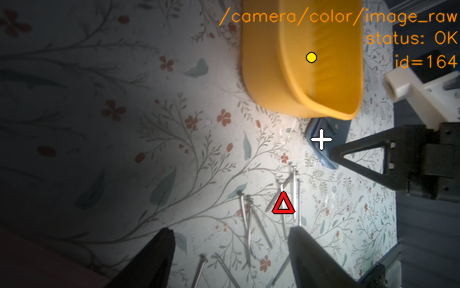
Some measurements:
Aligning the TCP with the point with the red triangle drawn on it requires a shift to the right.
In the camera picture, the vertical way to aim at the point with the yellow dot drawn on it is up.
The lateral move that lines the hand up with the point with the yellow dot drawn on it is 12.6 cm right.
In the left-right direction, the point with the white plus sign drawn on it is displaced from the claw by 14.0 cm right.
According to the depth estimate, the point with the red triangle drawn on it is 20.7 cm from the camera.
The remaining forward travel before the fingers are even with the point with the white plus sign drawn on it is 16.0 cm.
